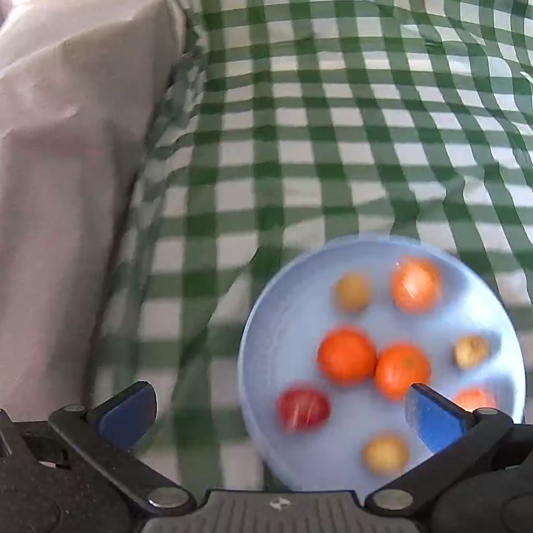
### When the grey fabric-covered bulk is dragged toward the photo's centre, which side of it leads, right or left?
right

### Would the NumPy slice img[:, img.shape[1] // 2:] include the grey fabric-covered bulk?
no

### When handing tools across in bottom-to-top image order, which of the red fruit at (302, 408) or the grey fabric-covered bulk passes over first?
the red fruit

